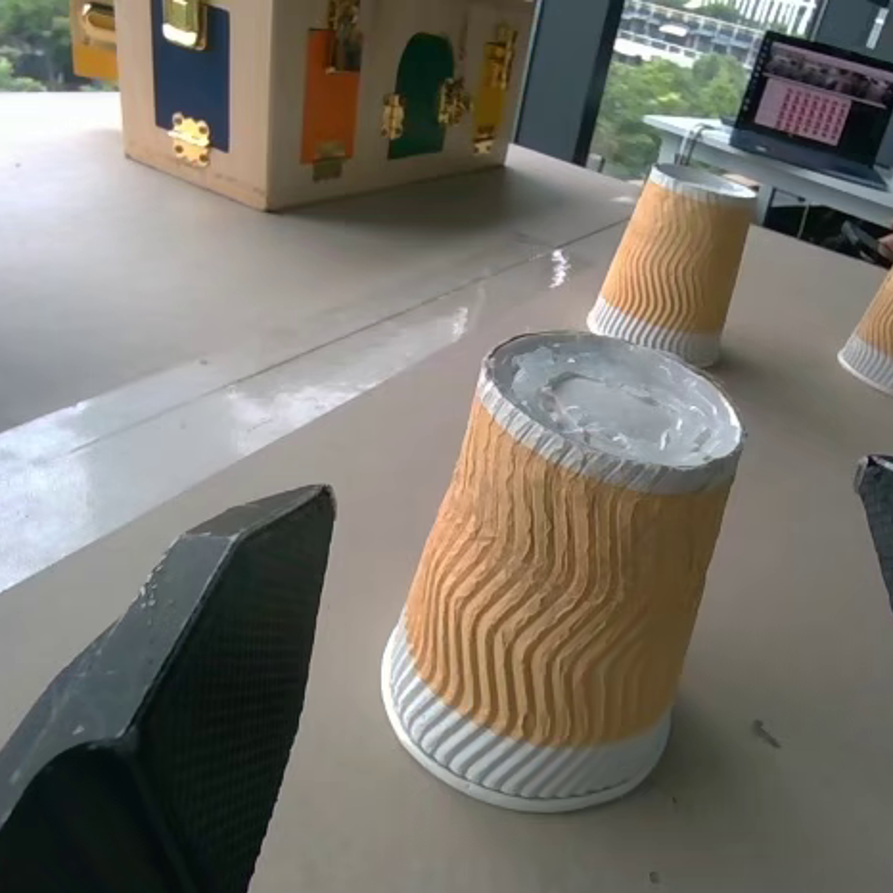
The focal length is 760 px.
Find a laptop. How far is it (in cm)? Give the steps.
Position in the image: (840, 91)
Endpoints: (747, 88), (890, 123)
Apparent size = √((890 − 747)² + (123 − 88)²) = 147 px
Physical size ≈ 27.5 cm
Distance from the camera = focal length × physical size ÷ apparent size = 760 × 27.5 ÷ 147 = 142.2 cm
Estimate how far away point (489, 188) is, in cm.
58.7
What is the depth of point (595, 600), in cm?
14.3
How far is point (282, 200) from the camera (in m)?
0.446
